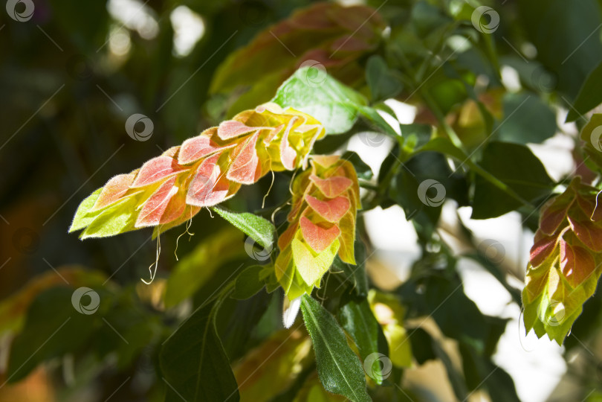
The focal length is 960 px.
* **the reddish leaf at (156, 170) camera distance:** 28 cm
